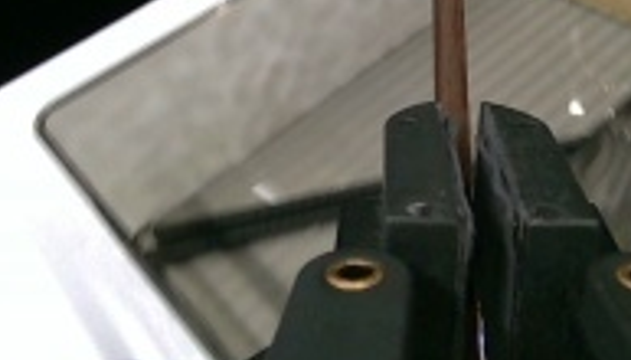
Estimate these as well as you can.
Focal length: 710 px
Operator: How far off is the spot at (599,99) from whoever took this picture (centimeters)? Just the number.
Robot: 29.9
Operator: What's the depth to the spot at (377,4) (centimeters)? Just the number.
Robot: 33.3
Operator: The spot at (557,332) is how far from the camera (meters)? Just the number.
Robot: 0.074
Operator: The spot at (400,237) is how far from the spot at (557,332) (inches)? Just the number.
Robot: 0.8
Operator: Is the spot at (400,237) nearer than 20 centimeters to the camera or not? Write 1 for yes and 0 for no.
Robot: 1
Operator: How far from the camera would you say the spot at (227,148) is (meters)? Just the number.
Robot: 0.321
